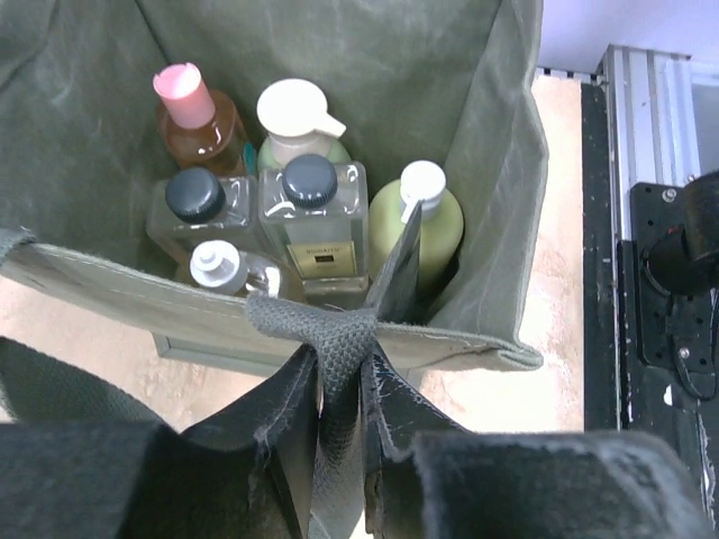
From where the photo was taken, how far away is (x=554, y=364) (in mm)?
419

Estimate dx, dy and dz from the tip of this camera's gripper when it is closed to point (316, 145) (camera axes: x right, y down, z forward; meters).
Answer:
(-0.026, -0.114, 0.156)

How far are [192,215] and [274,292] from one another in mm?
71

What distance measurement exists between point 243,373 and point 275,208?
0.19 meters

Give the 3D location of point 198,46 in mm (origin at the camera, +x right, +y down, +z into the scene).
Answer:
(-118, -160, 305)

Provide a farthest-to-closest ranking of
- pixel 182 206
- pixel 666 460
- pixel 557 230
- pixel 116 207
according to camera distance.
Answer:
pixel 557 230 → pixel 116 207 → pixel 182 206 → pixel 666 460

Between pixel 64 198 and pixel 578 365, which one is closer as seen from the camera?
pixel 64 198

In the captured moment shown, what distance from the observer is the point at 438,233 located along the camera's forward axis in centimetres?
33.0

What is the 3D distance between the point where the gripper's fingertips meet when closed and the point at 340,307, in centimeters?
28.6

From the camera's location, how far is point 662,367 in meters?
0.41

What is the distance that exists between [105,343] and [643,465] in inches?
19.07

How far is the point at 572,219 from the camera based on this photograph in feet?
1.55

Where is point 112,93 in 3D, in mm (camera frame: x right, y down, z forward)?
(-159, -114, 273)

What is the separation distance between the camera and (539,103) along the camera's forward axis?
52.8 centimetres

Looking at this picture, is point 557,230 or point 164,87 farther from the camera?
point 557,230

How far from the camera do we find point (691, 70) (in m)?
0.54

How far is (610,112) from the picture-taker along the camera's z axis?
0.53m

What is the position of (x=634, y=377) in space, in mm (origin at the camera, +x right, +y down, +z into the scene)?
(256, 99, 411)

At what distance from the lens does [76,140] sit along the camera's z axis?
248 mm

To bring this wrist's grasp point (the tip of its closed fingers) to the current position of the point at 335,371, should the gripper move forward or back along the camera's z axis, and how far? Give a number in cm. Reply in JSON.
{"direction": "back", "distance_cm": 3.5}

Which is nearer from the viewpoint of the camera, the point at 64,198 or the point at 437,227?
the point at 64,198

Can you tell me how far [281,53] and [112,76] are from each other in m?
0.11

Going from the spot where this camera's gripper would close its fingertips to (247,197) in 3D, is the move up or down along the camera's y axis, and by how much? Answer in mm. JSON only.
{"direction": "up", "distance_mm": 76}

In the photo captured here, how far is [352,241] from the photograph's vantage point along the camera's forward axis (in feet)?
1.09

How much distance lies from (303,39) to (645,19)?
1.497 ft

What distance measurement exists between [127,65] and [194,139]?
2.37 inches

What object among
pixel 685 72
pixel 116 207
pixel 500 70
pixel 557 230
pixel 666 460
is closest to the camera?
pixel 666 460
